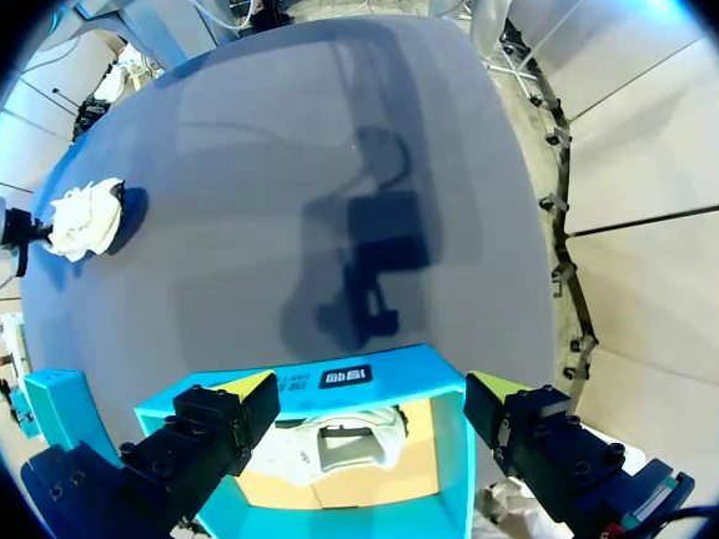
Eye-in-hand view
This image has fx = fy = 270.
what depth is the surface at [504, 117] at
35.9 cm
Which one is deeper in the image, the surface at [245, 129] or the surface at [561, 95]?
the surface at [561, 95]
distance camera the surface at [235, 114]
34.9 cm
